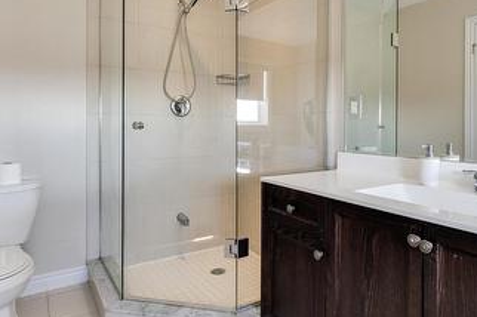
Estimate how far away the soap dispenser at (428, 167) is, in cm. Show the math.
Opposite edges: (431, 144), (427, 185)
True size ≈ 16.7 cm
Apparent size = √((431 − 427)² + (185 − 144)²) = 41 px
Focal length ≈ 330 px
Depth = focal length × true size / apparent size = 330 × 16.7 / 41 = 134.4 cm
